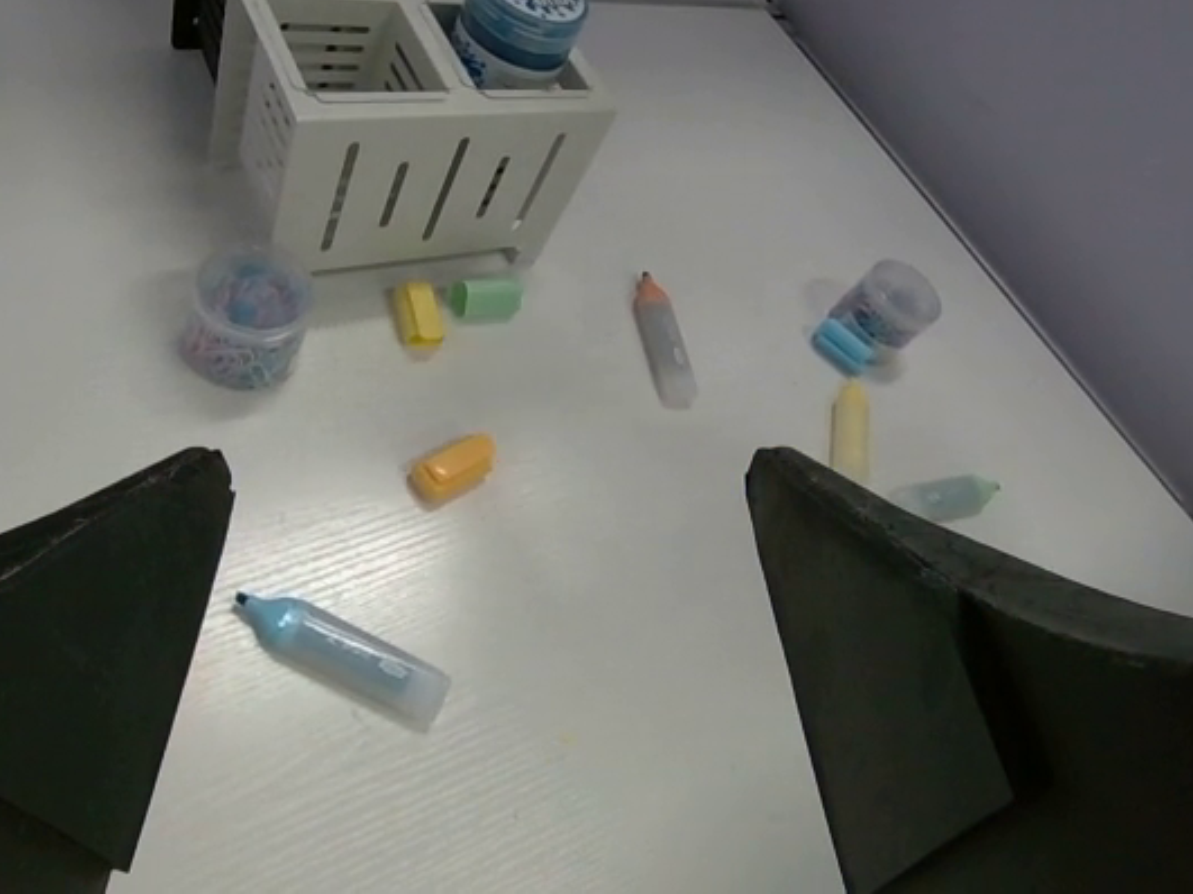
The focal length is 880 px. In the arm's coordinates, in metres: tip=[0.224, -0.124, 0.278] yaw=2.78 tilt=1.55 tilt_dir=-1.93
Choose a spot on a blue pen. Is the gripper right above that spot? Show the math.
Blue pen: pixel (297, 630)
Spot straight below the gripper: (274, 802)
Error right in the picture ≈ -0.003 m
Error up in the picture ≈ 0.067 m
Picture right, in the arm's axes = (cos(yaw), sin(yaw)) = (cos(2.78), sin(2.78)) = (-0.935, 0.354)
Picture up, in the arm's axes = (-sin(yaw), cos(yaw)) = (-0.354, -0.935)
Move = error right · picture right + error up · picture up = -0.003 · (-0.935, 0.354) + 0.067 · (-0.354, -0.935) = (-0.021, -0.064) m
New position = tip + move = (0.224, -0.124) + (-0.021, -0.064) = (0.203, -0.188) m
Distance to move = √((-0.021)² + (-0.064)²) = 0.067 m
Lined up (within 0.02 m)? 0.067 ≥ 0.02, so no
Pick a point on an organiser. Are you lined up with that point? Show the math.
Organiser: pixel (376, 158)
Spot straight below the gripper: (274, 802)
Error right in the picture ≈ -0.010 m, ignoring height (the point only appears right of the landing spot because of the viewpoint)
Error up in the picture ≈ 0.271 m
Picture right, in the arm's axes = (cos(yaw), sin(yaw)) = (cos(2.78), sin(2.78)) = (-0.935, 0.354)
Picture up, in the arm's axes = (-sin(yaw), cos(yaw)) = (-0.354, -0.935)
Move = error right · picture right + error up · picture up = -0.010 · (-0.935, 0.354) + 0.271 · (-0.354, -0.935) = (-0.087, -0.257) m
New position = tip + move = (0.224, -0.124) + (-0.087, -0.257) = (0.137, -0.381) m
Distance to move = √((-0.087)² + (-0.257)²) = 0.271 m
Lined up (within 0.02 m)? 0.271 ≥ 0.02, so no
